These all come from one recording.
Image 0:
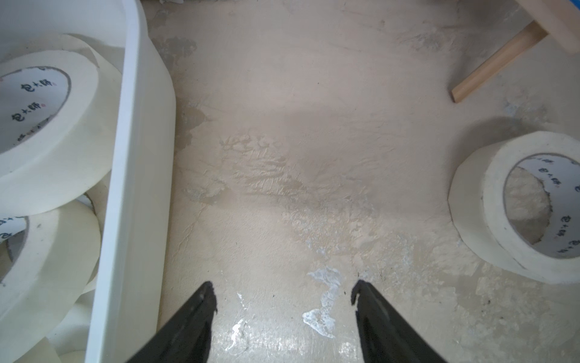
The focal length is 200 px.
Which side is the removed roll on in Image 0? Left.
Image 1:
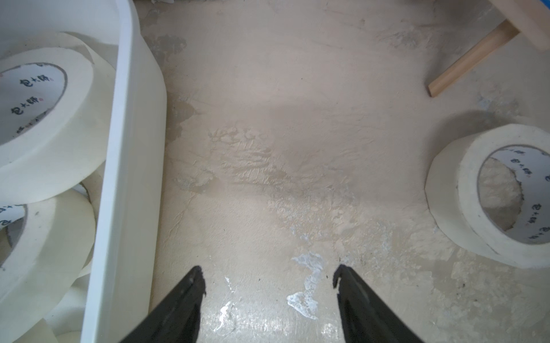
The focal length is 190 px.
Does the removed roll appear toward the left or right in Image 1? Left.
